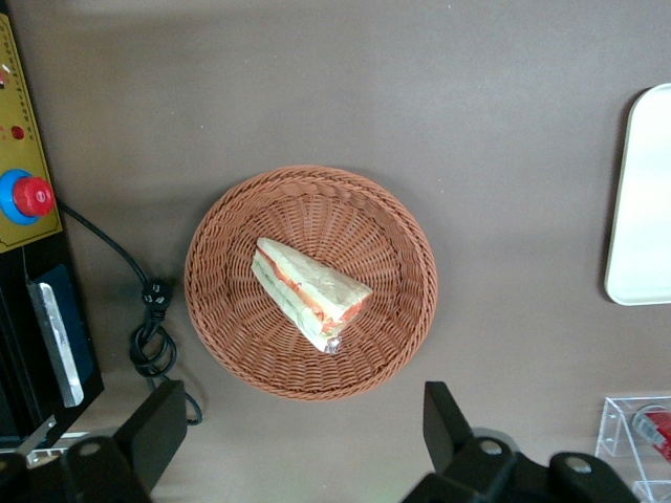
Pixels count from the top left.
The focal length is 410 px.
Q1. Which half of the frame is the better place to drop a tool that must not touch the part of the round reddish-brown wicker basket at (225, 335), right or left?
A1. Right.

Q2. If the sandwich at (309, 291) tows the red button at (21, 194) behind it, which way is the pair heading in the image, right or left?
A2. Right.

Q3. Drag the round reddish-brown wicker basket at (225, 335) horizontally toward the nearest side edge of the frame. Which of its sides is at the back, left or right?
A3. Right.

Q4. In image pixel coordinates, with x growing rightward, does the sandwich at (309, 291) have a larger x value than the red button at (21, 194)?
A4. Yes.

Q5. Pulling a blind down over this picture from the top, which disappears first: the red button at (21, 194) or the sandwich at (309, 291)?
A5. The red button.

